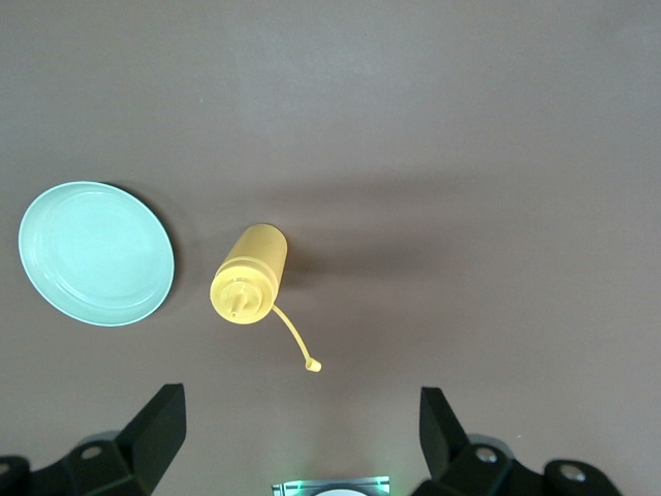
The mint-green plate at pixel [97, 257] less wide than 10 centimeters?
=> No
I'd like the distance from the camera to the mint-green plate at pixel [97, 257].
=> Approx. 0.535 meters
